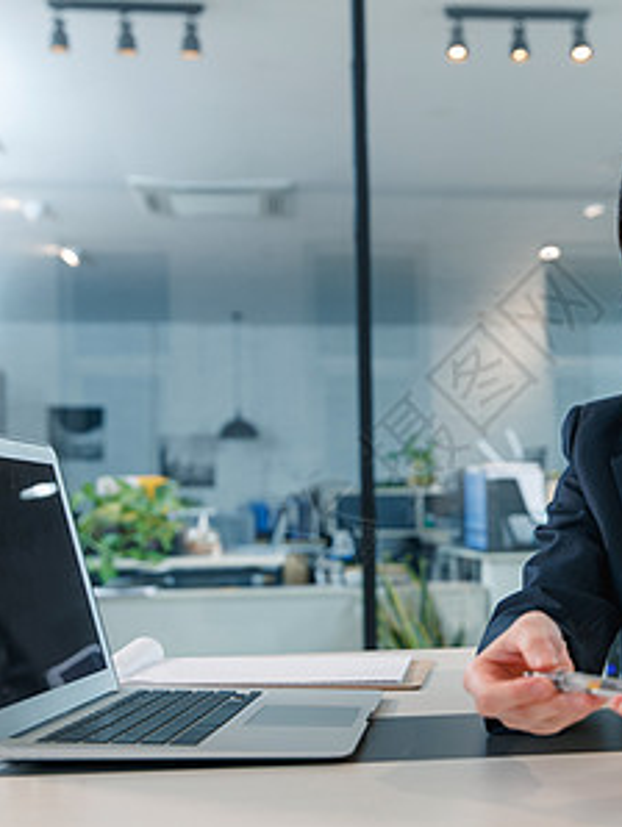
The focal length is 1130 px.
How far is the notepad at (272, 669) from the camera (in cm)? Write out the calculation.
Endpoints: (113, 659), (427, 675)
Physical span ≈ 38.9 cm
Apparent span = √((427 − 113)² + (675 − 659)²) = 314 px
Distance = focal length × physical span / apparent span = 1130 × 38.9 / 314 = 140.0 cm
